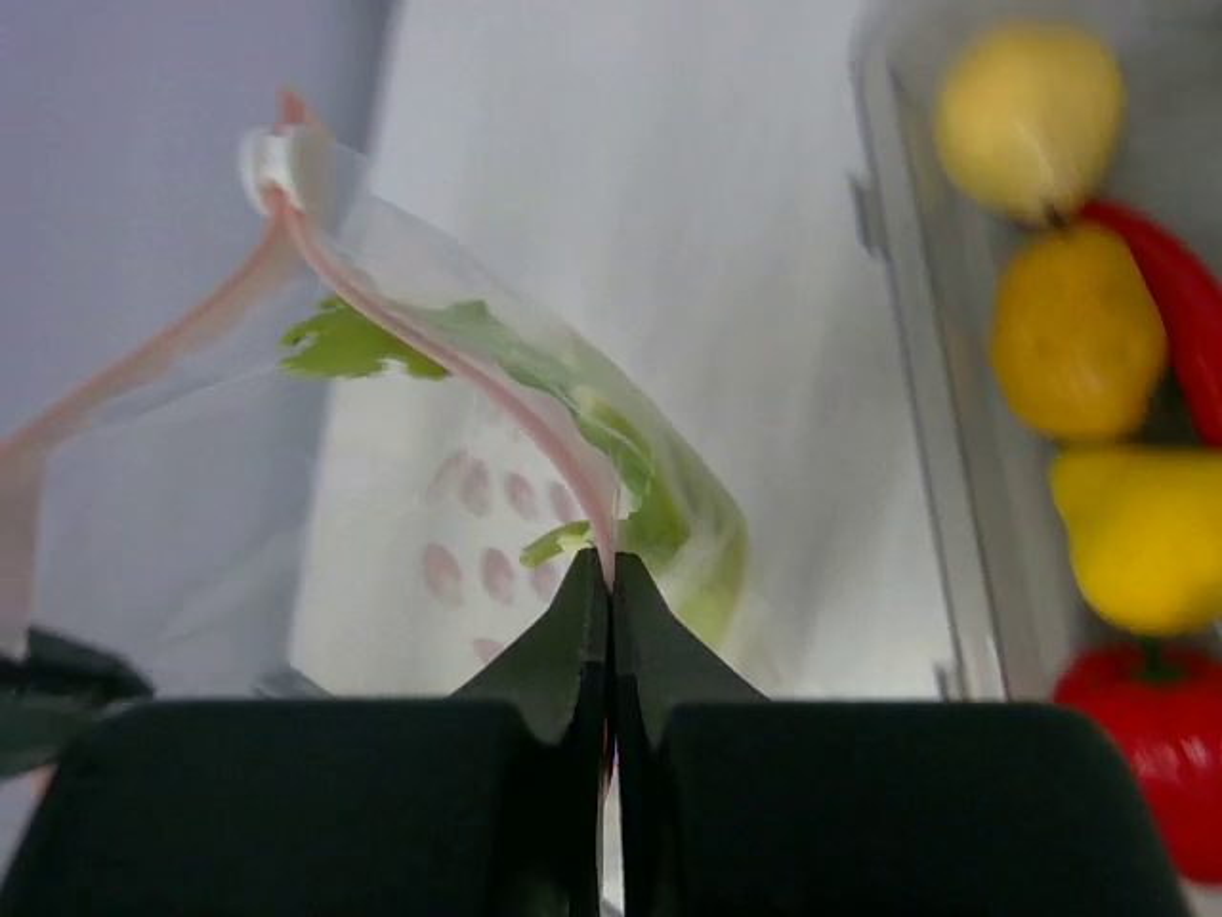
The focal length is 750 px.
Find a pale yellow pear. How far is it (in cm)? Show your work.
Position in the image: (1028, 123)
Opposite edges: (941, 88), (1113, 145)
Size in the image = √((1113 - 941)² + (145 - 88)²) = 181 px
Actual size ≈ 7.7 cm
Depth = focal length · actual size / size in the image = 750 · 7.7 / 181 = 31.9 cm
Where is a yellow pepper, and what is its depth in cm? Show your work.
Position in the image: (1138, 507)
Opposite edges: (1136, 446), (1136, 633)
Size in the image = 633 - 446 = 187 px
Actual size ≈ 7.4 cm
Depth = focal length · actual size / size in the image = 750 · 7.4 / 187 = 29.7 cm
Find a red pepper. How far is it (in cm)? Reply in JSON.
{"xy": [1186, 291], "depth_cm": 29.9}
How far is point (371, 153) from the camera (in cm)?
66.9
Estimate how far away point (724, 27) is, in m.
0.459
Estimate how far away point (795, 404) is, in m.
0.431
